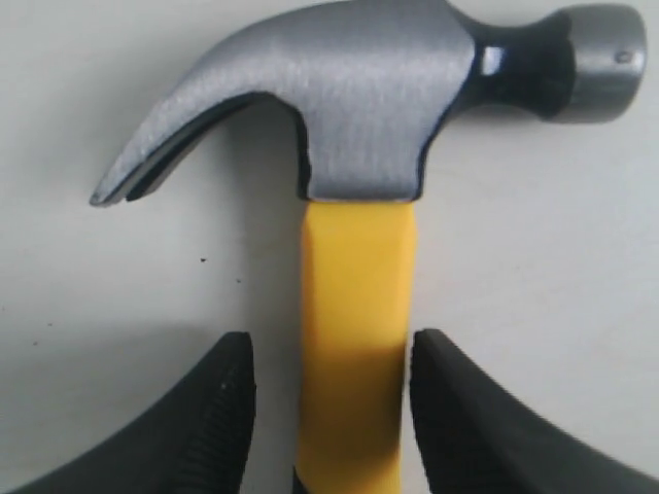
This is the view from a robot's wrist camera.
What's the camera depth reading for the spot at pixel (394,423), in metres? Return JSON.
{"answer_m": 0.106}
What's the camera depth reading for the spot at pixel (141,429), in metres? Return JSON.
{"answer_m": 0.074}
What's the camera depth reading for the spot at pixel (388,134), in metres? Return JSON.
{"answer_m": 0.089}
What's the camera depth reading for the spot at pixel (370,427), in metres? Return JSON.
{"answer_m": 0.103}
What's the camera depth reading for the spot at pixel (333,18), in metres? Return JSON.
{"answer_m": 0.084}
